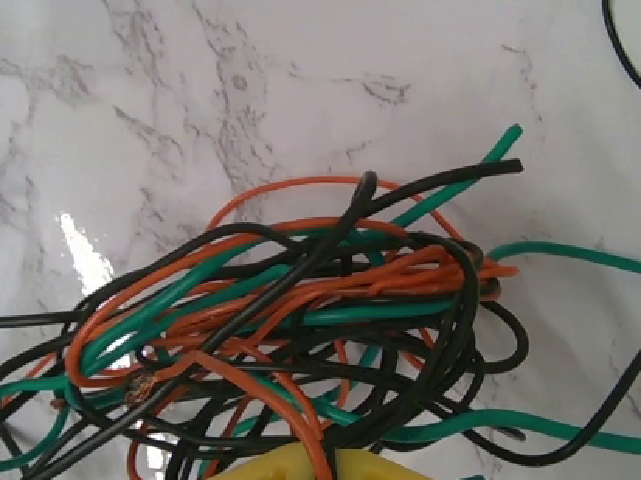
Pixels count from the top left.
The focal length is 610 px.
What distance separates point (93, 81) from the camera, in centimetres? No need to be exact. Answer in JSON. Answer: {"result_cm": 19}
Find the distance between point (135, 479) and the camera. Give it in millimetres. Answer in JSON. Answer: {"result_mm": 174}
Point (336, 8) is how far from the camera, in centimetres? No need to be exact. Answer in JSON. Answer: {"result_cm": 18}
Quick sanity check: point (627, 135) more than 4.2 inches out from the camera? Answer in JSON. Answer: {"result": true}
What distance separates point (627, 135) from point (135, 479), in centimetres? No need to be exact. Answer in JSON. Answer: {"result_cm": 17}
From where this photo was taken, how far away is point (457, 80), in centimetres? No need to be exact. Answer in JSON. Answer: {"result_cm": 17}
